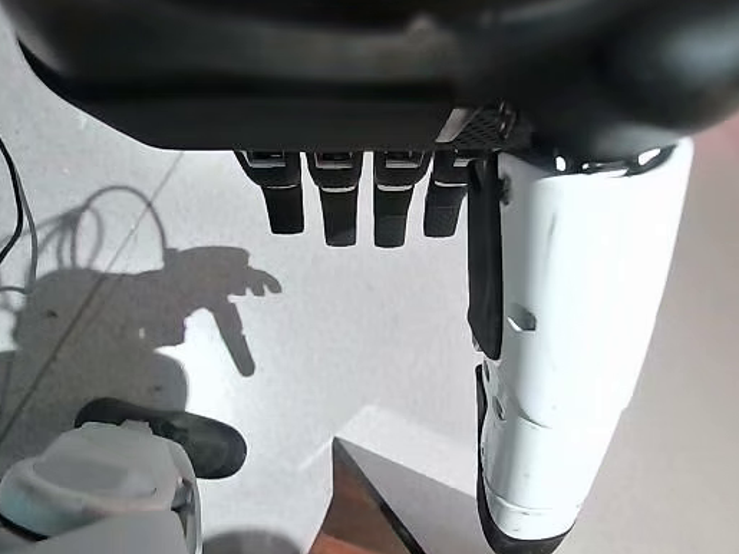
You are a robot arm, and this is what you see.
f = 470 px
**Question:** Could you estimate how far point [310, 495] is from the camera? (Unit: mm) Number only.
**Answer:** 587

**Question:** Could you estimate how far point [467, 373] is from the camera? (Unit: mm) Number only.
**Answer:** 709

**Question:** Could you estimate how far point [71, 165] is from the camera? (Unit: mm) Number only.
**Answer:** 541

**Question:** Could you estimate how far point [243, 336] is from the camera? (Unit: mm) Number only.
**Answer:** 586

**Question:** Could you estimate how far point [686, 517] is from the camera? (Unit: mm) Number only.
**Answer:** 833

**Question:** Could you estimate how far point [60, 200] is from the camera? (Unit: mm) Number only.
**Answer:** 531

